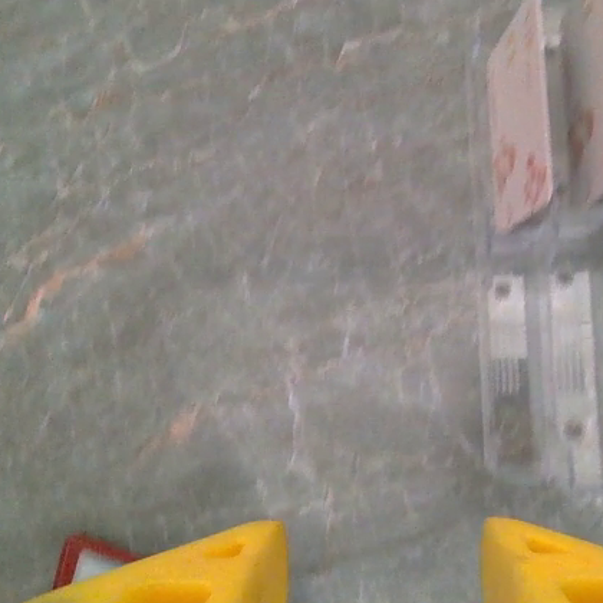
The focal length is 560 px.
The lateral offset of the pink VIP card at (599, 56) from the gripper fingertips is 7.4 centimeters to the right.
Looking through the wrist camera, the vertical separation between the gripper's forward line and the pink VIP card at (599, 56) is 7.4 centimeters up.
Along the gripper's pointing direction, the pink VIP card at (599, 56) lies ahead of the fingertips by 14.2 centimeters.
